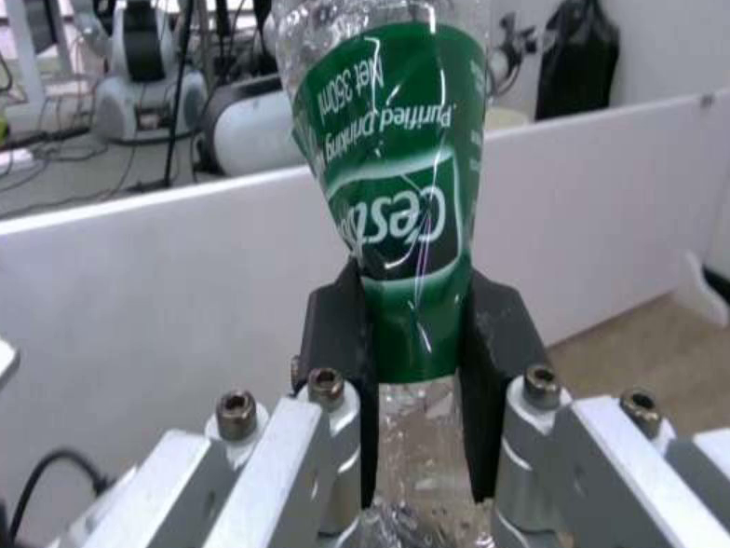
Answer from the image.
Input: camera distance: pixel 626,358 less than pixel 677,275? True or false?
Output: True
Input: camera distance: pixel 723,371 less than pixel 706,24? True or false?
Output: True
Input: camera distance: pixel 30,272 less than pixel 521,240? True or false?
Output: True
